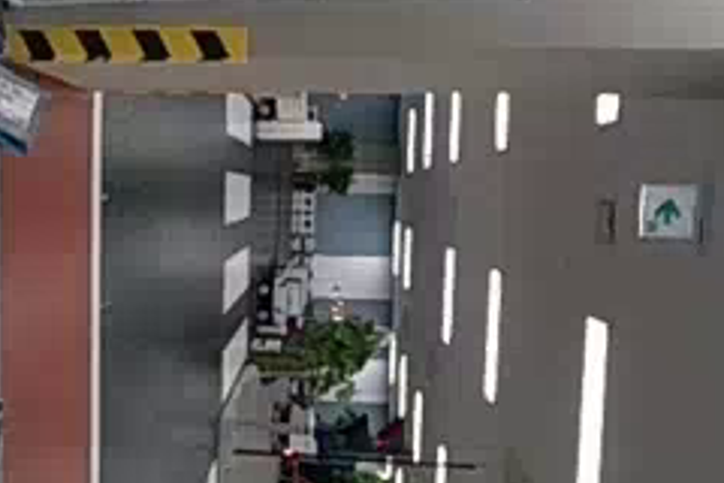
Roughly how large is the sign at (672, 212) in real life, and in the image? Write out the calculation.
Actual span ≈ 23.6 cm
Edge pixels: (641, 212), (698, 212)
Span in the image = 698 - 641 = 57 px
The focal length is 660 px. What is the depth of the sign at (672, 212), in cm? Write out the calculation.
Depth = focal length · actual span / span in the image = 660 · 23.6 / 57 = 273.3 cm
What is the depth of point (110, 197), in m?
3.34
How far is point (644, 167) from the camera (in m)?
3.40
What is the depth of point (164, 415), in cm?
452.9
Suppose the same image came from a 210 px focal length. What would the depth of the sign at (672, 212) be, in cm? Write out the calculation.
Depth = focal length · actual span / span in the image = 210 · 23.6 / 57 = 86.9 cm
